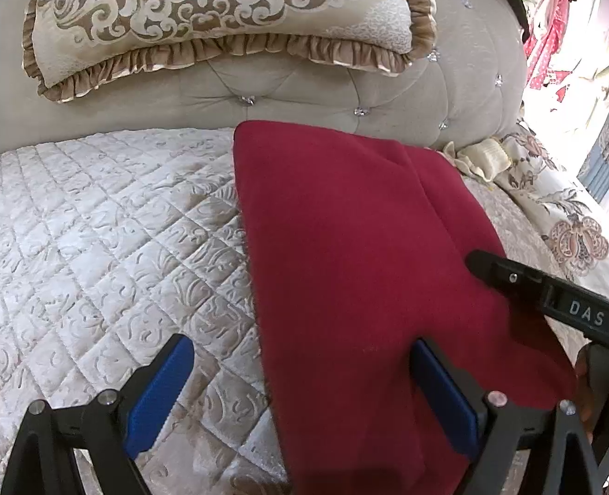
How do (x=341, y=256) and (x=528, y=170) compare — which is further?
(x=528, y=170)

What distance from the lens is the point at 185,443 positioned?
0.105 metres

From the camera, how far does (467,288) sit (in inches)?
5.47

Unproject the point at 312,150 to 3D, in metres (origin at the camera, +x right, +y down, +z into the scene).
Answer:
(0.006, -0.064, 0.180)

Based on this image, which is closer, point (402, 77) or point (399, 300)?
point (399, 300)

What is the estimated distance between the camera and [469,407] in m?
0.062

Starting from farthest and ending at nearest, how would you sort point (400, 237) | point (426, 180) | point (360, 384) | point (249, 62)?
point (249, 62) > point (426, 180) > point (400, 237) > point (360, 384)

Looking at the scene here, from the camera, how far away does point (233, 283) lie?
0.581 feet

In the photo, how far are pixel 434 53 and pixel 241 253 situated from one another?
1.213 ft

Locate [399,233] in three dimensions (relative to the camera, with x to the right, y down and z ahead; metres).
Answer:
(0.051, -0.008, 0.146)

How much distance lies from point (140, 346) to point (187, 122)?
0.283m

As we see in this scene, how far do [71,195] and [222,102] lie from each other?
0.680ft

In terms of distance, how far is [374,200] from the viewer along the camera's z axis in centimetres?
15.8

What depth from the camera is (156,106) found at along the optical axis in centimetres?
28.1

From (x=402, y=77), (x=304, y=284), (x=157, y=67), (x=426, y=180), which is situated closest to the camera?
(x=304, y=284)

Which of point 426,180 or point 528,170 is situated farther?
point 528,170

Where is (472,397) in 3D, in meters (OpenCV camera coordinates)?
(0.050, 0.044, 0.064)

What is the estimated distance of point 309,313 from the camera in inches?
4.35

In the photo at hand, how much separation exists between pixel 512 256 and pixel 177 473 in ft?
1.185

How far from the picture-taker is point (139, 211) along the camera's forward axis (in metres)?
0.197

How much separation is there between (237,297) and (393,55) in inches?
11.31

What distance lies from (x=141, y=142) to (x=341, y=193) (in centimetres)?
25.1

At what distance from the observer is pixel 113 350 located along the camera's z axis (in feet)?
0.410
